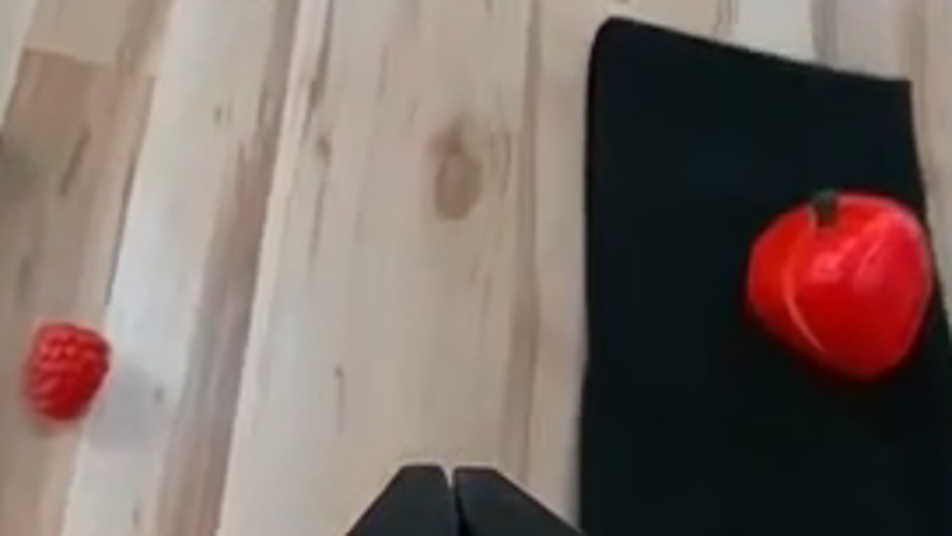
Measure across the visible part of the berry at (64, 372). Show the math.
True span ≈ 2.8 cm
Edge pixels: (49, 419), (80, 326)
Span in pixels = √((80 − 49)² + (419 − 326)²) = 98 px
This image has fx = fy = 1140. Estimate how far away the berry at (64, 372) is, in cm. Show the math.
Distance from the camera = focal length × true span / span in pixels = 1140 × 2.8 / 98 = 32.6 cm
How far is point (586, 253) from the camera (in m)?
0.41
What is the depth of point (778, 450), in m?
0.39
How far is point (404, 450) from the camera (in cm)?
36.1
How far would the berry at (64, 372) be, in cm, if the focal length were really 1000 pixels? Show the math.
Distance from the camera = focal length × true span / span in pixels = 1000 × 2.8 / 98 = 28.6 cm
